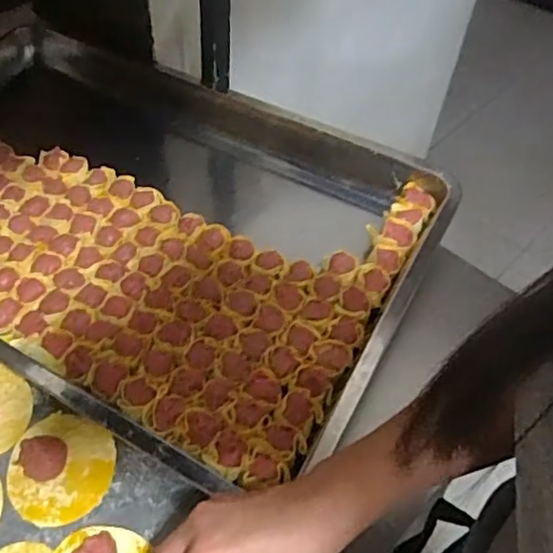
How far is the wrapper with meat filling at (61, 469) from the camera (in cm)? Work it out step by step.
Edges: (60, 411), (60, 526)
Real size ≈ 8.8 cm
Apparent size = 526 − 411 = 115 px
Focal length ≈ 640 px
Distance = focal length × real size ÷ apparent size = 640 × 8.8 ÷ 115 = 49.0 cm
